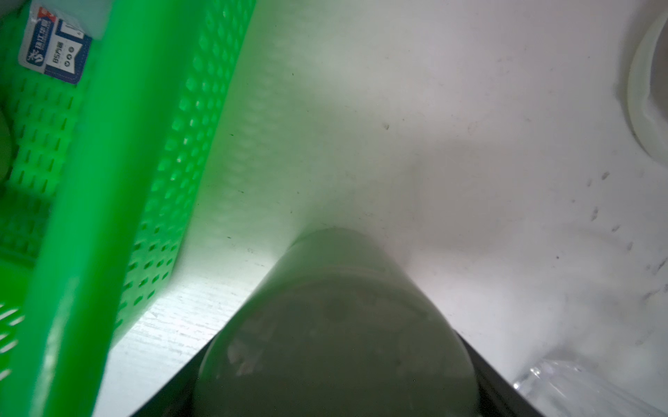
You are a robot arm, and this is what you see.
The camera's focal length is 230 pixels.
The green basket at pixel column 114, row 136 sits on which side of the fingers, left or right? left
